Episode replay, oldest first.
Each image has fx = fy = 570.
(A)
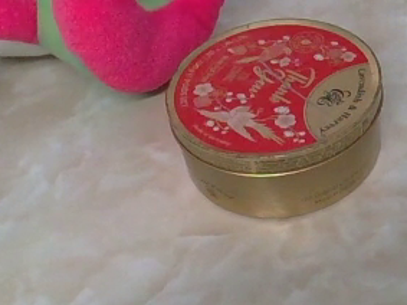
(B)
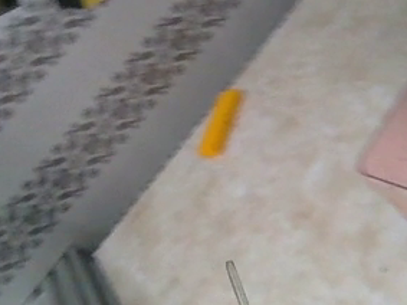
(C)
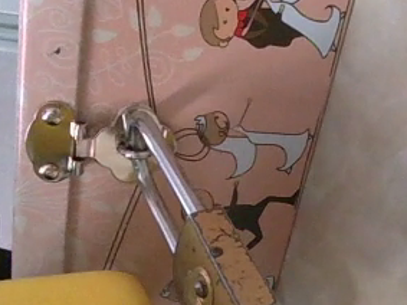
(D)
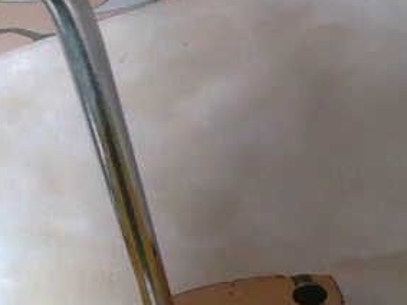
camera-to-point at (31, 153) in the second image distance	0.735 metres.
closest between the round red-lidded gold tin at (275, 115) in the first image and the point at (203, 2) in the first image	The round red-lidded gold tin at (275, 115) in the first image.
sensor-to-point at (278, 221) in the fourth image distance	0.097 metres.
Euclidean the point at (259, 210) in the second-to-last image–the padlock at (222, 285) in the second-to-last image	0.074 metres.
